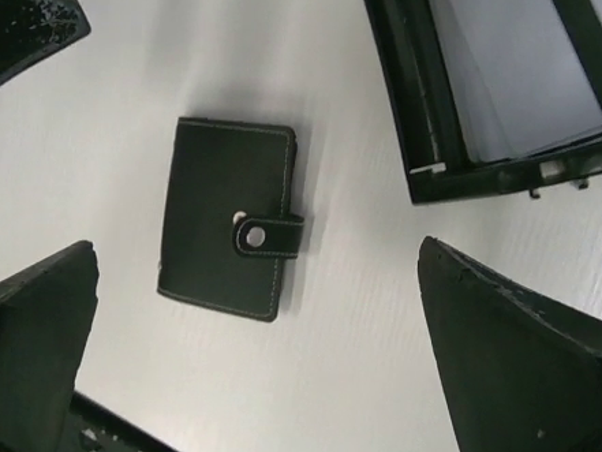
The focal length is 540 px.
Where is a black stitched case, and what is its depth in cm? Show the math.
Position in the image: (205, 228)
Edges: (222, 310), (245, 124)
Size in the image = sqrt((245 - 222)**2 + (310 - 124)**2) = 187 px
Real size ~ 10.2 cm
Distance from the camera = focal length * real size / size in the image = 540 * 10.2 / 187 = 29.5 cm
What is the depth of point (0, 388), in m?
0.093
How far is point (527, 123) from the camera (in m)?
0.221
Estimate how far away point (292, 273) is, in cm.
29.3
